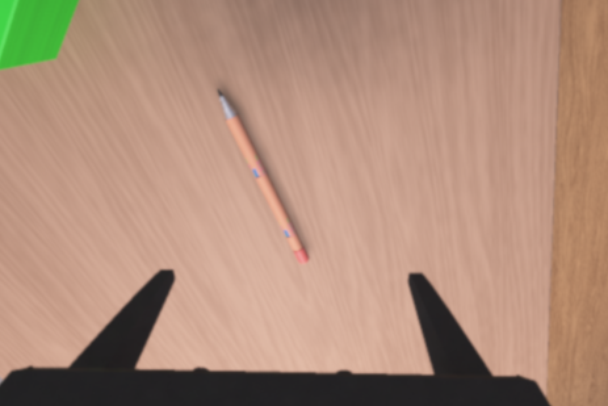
gripper move to the surface at [8, 146] (L/R, U/D, F/B):
191 mm to the left, 18 mm up, 101 mm forward.
the pen lateral offset from jaws:
25 mm to the left.
approach-axis distance from the fingertips to the pen:
98 mm.
